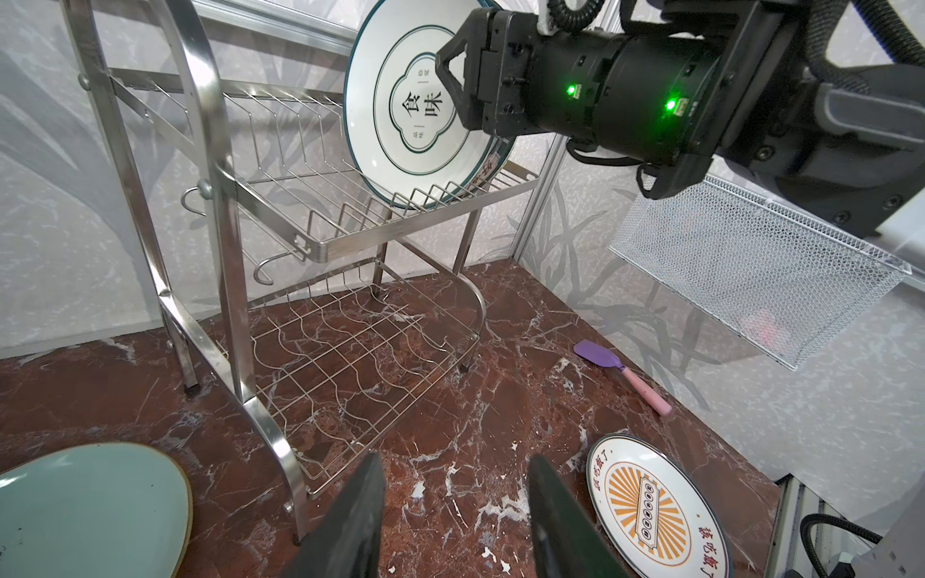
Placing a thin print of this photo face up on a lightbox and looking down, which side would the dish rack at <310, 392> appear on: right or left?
Left.
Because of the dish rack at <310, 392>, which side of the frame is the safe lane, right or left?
Right.
